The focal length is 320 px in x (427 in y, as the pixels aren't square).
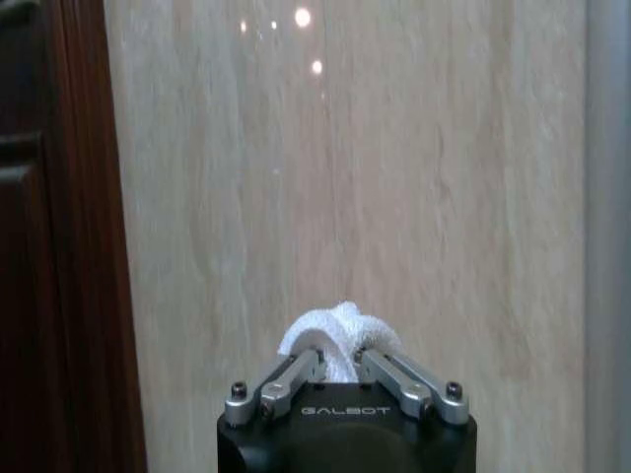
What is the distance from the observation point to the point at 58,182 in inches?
18.62

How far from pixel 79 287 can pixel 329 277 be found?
11.24 inches

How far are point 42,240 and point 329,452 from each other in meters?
0.567

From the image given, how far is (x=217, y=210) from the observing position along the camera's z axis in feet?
1.161

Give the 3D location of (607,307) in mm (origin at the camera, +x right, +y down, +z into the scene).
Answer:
(279, 49, 307)

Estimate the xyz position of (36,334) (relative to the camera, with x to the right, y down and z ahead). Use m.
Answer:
(-0.441, 0.109, 0.492)

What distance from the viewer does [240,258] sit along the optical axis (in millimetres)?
355

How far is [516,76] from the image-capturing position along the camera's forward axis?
324mm

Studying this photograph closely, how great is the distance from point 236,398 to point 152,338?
0.297 metres

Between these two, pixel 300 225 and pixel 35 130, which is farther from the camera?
pixel 35 130

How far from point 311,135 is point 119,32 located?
0.231 metres

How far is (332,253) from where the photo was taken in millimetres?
347

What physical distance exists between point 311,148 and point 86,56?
252 mm

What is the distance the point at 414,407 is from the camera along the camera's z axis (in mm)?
127

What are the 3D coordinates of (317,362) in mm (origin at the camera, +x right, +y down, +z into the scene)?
(-1, 46, 163)

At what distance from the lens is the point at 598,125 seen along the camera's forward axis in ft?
1.012

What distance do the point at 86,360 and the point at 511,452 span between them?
0.484 m

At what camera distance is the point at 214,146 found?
13.79 inches

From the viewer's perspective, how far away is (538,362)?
0.338 meters

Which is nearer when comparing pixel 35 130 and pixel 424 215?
pixel 424 215

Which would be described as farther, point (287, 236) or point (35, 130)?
point (35, 130)
